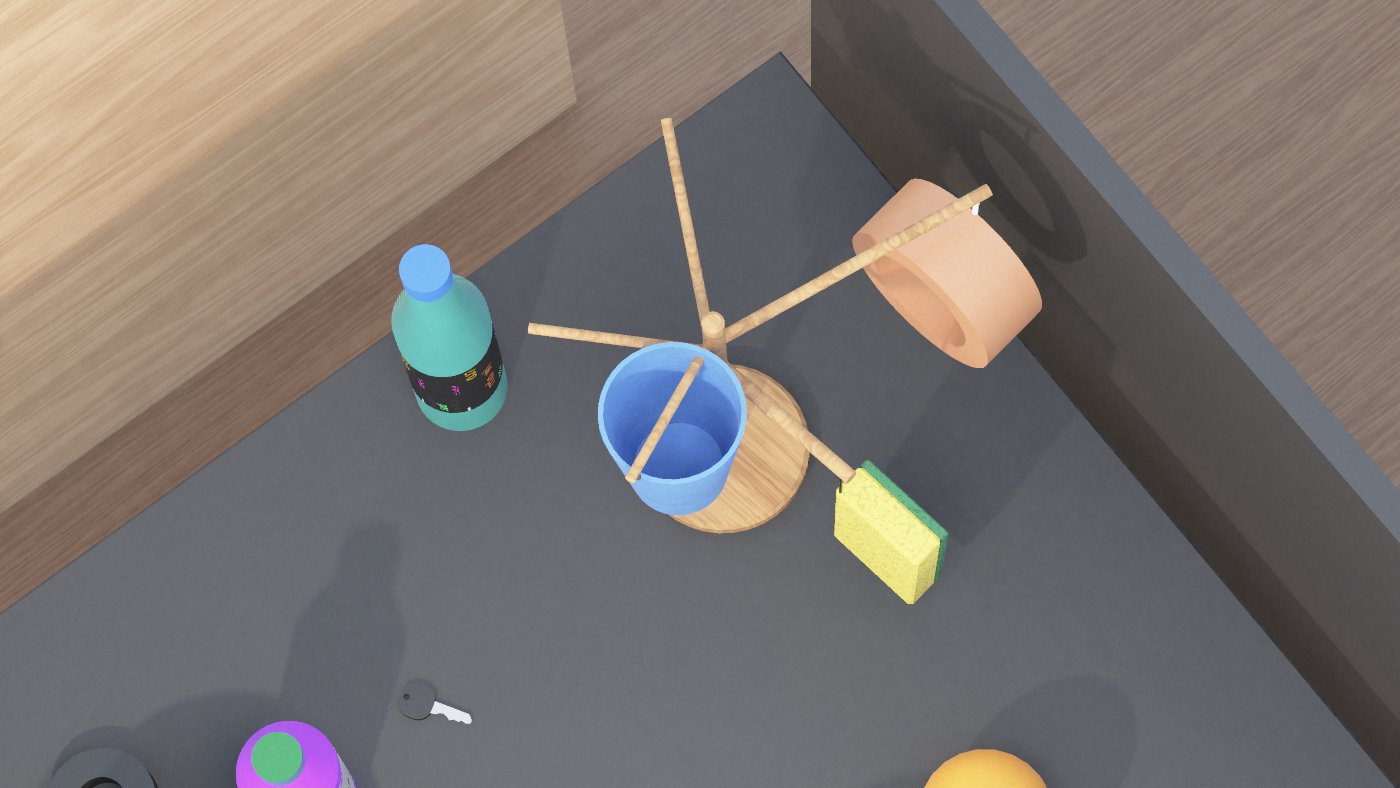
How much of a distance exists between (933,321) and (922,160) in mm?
219

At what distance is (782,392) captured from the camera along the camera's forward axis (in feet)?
7.468

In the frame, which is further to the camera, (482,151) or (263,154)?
(482,151)

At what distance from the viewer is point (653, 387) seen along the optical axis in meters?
2.077

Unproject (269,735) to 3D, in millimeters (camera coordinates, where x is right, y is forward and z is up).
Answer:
(-253, 2088, -201)

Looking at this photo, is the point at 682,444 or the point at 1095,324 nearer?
the point at 682,444

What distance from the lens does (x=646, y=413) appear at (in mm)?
2102

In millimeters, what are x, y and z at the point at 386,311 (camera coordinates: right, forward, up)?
(-272, 3081, 72)

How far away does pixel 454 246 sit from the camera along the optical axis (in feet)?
10.160

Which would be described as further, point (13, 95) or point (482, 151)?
point (482, 151)

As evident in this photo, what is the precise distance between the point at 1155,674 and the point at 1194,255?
304 millimetres

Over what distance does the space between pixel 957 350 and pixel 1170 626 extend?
0.768 feet

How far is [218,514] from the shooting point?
7.472 feet

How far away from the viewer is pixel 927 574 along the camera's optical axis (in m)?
2.160

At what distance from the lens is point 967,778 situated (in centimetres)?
213.9

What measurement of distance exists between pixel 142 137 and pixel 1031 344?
26.91 inches

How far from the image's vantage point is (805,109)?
7.707 feet
